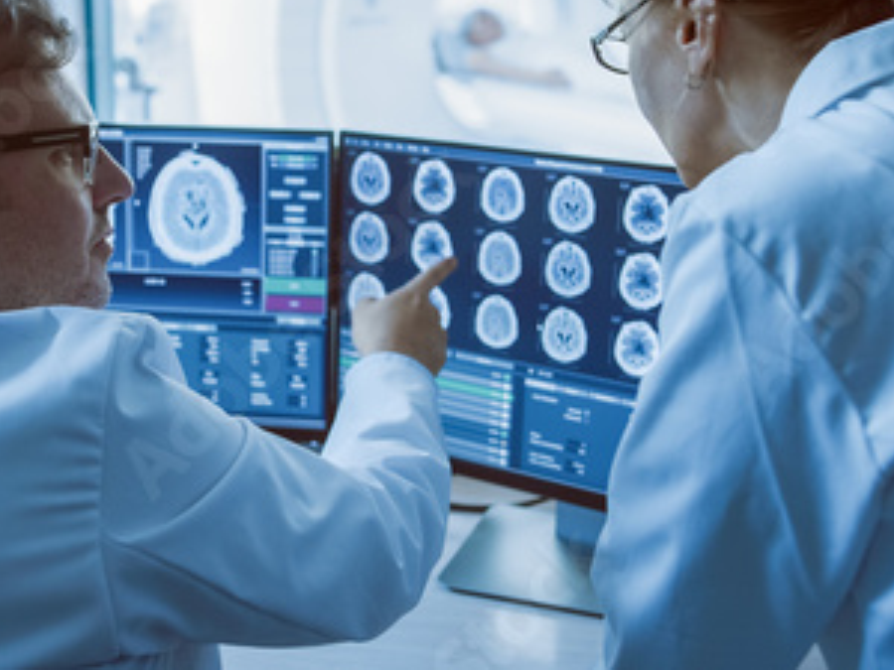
> The monitor stand or the man's eyeglasses at pixel (46,138), farther from camera?
The monitor stand.
